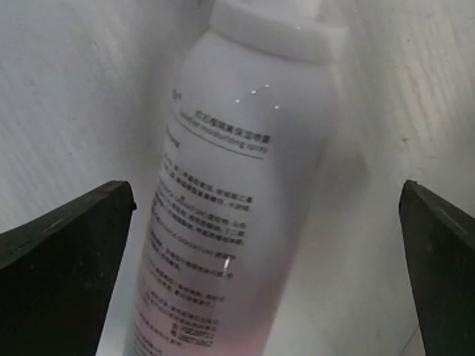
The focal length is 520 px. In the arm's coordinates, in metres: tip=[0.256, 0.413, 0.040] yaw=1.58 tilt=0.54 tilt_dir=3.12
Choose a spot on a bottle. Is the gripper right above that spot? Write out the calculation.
Bottle: pixel (252, 116)
Going straight down, the gripper lands at: (264, 193)
Error right in the image ≈ -0.002 m
Error up in the image ≈ 0.031 m
Image right, in the arm's axes = (cos(yaw), sin(yaw)) = (cos(1.58), sin(1.58)) = (-0.009, 1.000)
Image up, in the arm's axes = (-sin(yaw), cos(yaw)) = (-1.000, -0.009)
Move = error right * image right + error up * image up = -0.002 * (-0.009, 1.000) + 0.031 * (-1.000, -0.009) = (-0.031, -0.002) m
Goal = tip + move = (0.256, 0.413) + (-0.031, -0.002) = (0.225, 0.411) m
Length of the move = sqrt((-0.031)^2 + (-0.002)^2) = 0.031 m
Lined up (within 0.02 m)? 0.031 >= 0.02, so no
